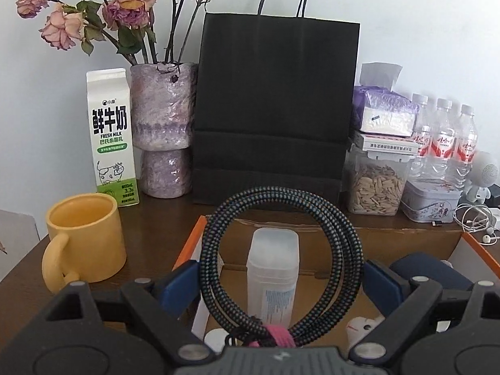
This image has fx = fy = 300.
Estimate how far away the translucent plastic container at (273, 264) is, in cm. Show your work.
Real span ~ 4.2 cm
Opposite edges: (247, 272), (297, 279)
Span in the image = sqrt((297 - 247)**2 + (279 - 272)**2) = 50 px
Depth = focal length * real span / span in the image = 300 * 4.2 / 50 = 25.2 cm
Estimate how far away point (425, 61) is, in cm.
53.8
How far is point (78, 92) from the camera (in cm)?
54.1
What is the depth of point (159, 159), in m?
0.499
